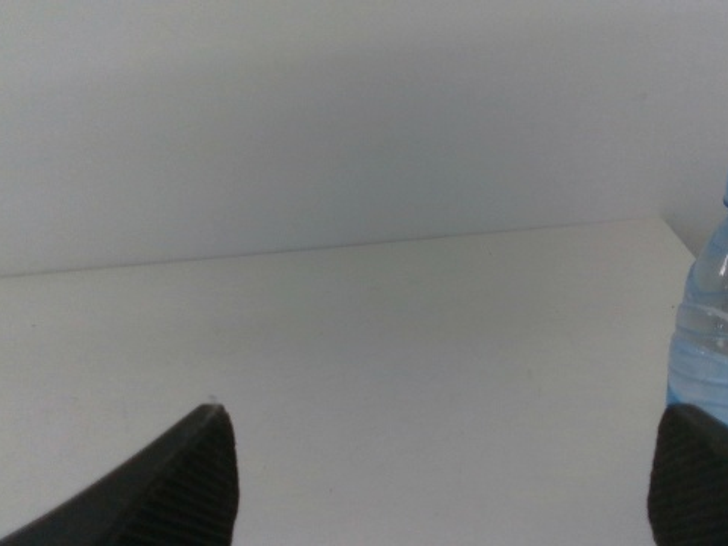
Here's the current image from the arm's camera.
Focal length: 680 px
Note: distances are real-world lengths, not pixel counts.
**Question:** Point <85, 34> from point <627, 437>, distance?
**Answer:** 511mm.

**Question:** Need depth of point <510, 328> from the camera.
**Answer:** 489mm.

**Question:** Pick the nearer of point <85, 34> and point <150, 411>.
**Answer:** Point <150, 411>.

**Question:** What's the depth of point <551, 117> in this frame?
**Answer:** 593mm.

